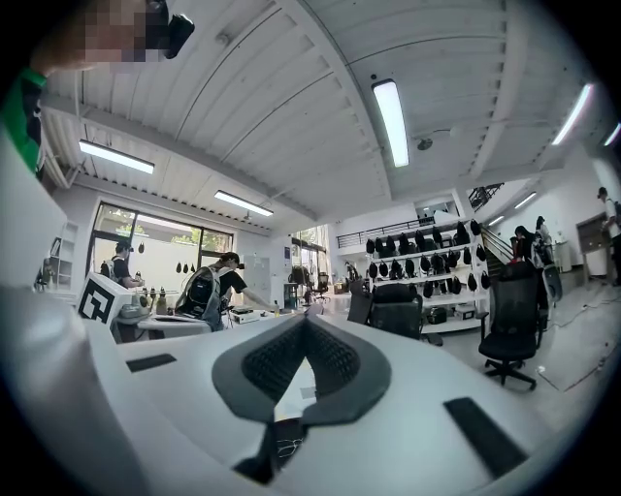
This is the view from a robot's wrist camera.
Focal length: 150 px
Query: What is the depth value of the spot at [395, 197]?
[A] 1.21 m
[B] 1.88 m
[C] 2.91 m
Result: C
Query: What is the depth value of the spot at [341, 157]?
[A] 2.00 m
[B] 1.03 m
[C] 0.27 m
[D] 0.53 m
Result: A
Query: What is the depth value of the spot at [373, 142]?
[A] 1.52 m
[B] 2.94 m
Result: A
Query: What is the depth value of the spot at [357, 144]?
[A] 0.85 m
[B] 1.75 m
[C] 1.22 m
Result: B
